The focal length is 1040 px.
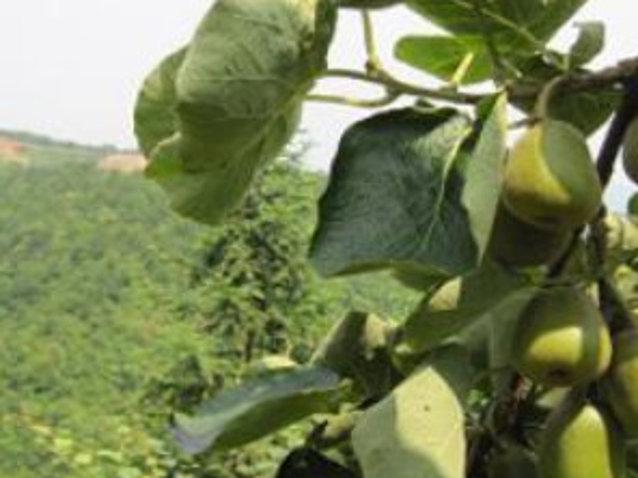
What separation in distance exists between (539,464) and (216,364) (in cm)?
707

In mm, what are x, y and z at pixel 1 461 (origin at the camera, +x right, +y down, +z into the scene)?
(-8314, 5840, 26665)

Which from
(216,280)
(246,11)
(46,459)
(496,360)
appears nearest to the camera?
(246,11)

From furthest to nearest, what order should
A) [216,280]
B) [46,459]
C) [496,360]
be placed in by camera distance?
[46,459] > [216,280] > [496,360]

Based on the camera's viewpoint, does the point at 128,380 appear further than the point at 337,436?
Yes

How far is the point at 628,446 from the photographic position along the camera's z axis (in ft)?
3.00

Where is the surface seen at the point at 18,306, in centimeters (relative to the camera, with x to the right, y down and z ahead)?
(-1173, 265, 3983)

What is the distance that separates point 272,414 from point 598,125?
371 millimetres

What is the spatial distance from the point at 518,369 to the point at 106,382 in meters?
30.5

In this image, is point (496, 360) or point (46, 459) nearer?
point (496, 360)

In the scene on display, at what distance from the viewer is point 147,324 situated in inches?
1272

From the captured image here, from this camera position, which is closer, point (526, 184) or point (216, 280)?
point (526, 184)

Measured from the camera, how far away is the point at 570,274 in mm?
795

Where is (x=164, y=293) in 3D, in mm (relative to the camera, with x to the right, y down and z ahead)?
(-1265, 451, 8449)

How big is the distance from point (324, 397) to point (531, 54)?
34 centimetres

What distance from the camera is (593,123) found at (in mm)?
867

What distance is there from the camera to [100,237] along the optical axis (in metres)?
41.3

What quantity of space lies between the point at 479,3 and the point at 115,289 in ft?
118

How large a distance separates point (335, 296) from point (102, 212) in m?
34.9

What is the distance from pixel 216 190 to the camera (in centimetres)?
81

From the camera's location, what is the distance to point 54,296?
124 ft

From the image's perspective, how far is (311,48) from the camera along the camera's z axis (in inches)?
27.5

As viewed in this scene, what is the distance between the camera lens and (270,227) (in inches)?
319
